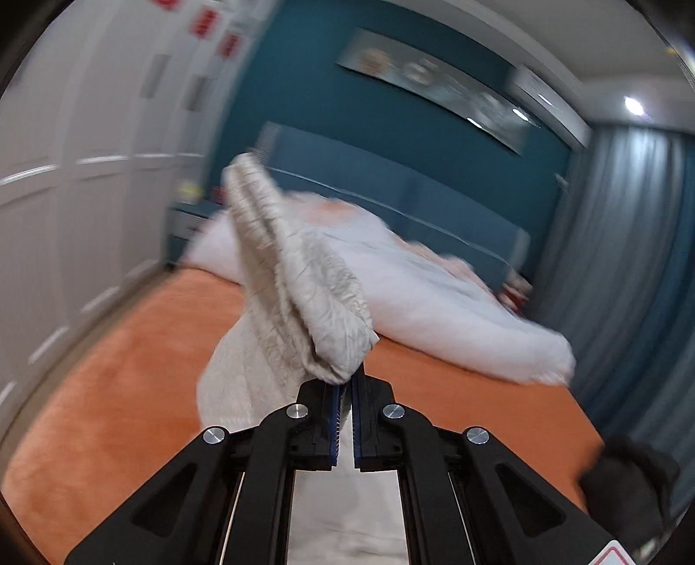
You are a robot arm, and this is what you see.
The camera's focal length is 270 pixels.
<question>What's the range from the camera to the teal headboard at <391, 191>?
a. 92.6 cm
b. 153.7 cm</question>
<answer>b</answer>
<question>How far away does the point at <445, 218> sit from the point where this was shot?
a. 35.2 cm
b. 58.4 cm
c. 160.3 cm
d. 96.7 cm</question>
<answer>c</answer>
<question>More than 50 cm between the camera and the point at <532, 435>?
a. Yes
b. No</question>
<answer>a</answer>
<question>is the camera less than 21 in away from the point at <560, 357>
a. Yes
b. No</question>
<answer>b</answer>
